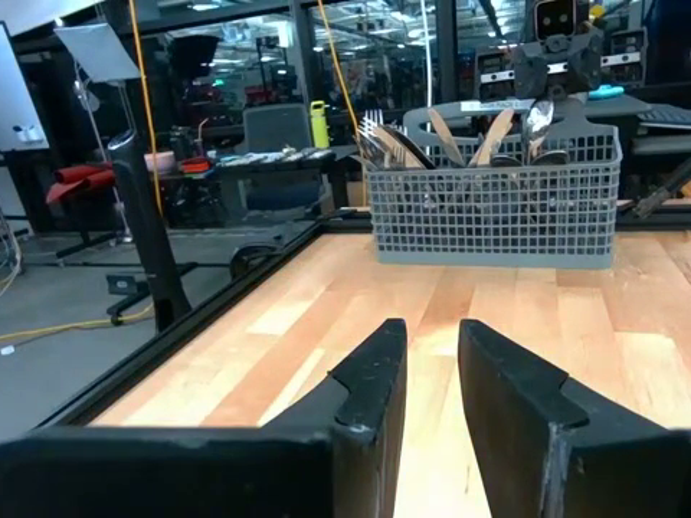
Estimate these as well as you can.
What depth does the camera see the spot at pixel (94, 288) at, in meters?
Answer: 3.271
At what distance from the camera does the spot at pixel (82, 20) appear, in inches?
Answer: 150.9
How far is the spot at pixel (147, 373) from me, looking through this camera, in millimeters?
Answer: 465
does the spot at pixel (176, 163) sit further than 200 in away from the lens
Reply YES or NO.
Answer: NO
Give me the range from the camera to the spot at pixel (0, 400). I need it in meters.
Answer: 2.099
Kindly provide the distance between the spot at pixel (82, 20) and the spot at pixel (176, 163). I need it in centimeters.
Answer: 229.3
